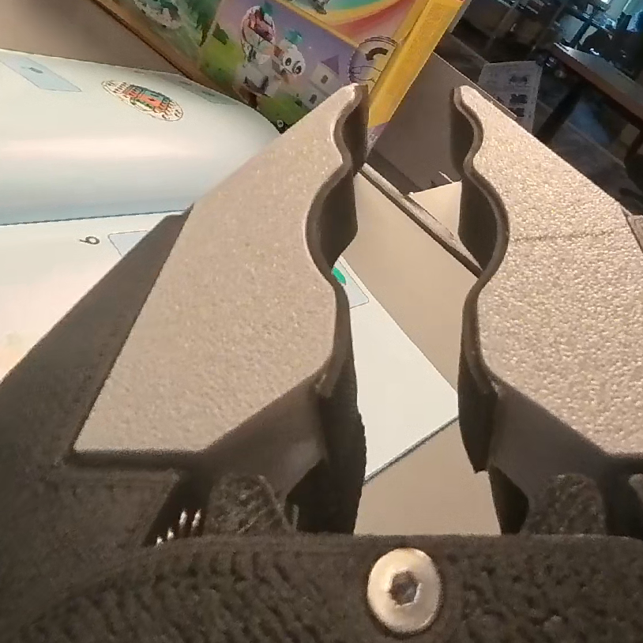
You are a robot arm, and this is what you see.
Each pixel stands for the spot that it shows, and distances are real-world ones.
<question>What is the distance between point (x=622, y=179) and point (x=502, y=443), measured point to point?</question>
<answer>406.5 centimetres</answer>
<question>Find which of point (x=115, y=530) and point (x=622, y=179) lies farther from the camera.</question>
<answer>The more distant is point (x=622, y=179).</answer>
<question>Which is nearest the camera out of point (x=502, y=443) and point (x=402, y=428)?</question>
<answer>That would be point (x=502, y=443).</answer>
